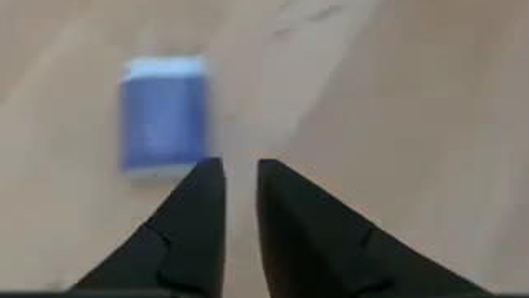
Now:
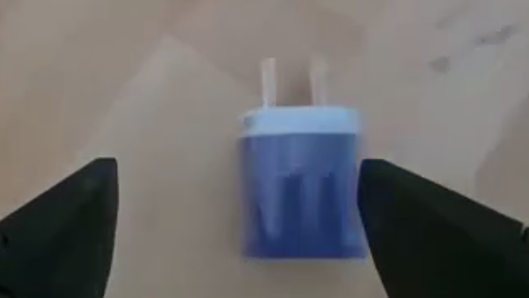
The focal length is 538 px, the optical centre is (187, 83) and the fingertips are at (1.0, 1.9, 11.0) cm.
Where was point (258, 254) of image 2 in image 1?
[133, 165]
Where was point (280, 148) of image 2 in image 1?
[152, 88]
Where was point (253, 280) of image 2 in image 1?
[128, 188]
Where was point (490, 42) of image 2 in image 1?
[316, 19]
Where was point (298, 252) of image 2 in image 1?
[163, 161]
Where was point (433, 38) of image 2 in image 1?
[275, 16]
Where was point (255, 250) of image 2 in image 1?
[131, 163]
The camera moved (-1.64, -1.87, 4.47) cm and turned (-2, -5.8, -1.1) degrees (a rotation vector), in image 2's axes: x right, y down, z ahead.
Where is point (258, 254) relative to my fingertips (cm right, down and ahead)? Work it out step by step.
Same point in image 1: (133, 165)
Lens distortion: small
Corrected for the turn = (133, 165) rotated by (2, 5.8, 1.1) degrees = (186, 145)
Parallax in y = 145 - 254 = -109 px
Pixels from centre = 145 - 83 = 62 px
Depth = (focal length * move down - pixels from centre * move ahead) / parallax = (538 * (-1.87) - 62 * 4.47) / (-109) = (-1006.06 - 277.14) / (-109) = -1283.2 / (-109) = 11.8 cm
Right of the camera = (x - centre x) * depth / focal length = (258 - 187) * 11.8 / 538 = 1.6 cm
Down from the camera = (y - centre y) * depth / focal length = (254 - 83) * 11.8 / 538 = 3.8 cm
Offset = (right, down, depth) - fingertips = (1.6, 3.8, 11.8) - (1.0, 1.9, 11.0) = (0.6, 1.9, 0.8) cm
Between the fingers? no
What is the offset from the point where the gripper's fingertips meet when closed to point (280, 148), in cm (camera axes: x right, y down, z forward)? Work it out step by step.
Same point in image 1: (152, 88)
Lens distortion: small
Corrected for the turn = (152, 88) rotated by (2, 5.8, 1.1) degrees = (207, 69)
Parallax in y = 69 - 148 = -79 px
Pixels from centre = 69 - 83 = -14 px
Depth = (focal length * move down - pixels from centre * move ahead) / parallax = (538 * (-1.87) - (-14) * 4.47) / (-79) = (-1006.06 - (-62.58)) / (-79) = -943.48 / (-79) = 11.9 cm
Right of the camera = (x - centre x) * depth / focal length = (280 - 187) * 11.9 / 538 = 2.1 cm
Down from the camera = (y - centre y) * depth / focal length = (148 - 83) * 11.9 / 538 = 1.4 cm
Offset = (right, down, depth) - fingertips = (2.1, 1.4, 11.9) - (1.0, 1.9, 11.0) = (1.1, -0.5, 0.9) cm
Between the fingers? maybe
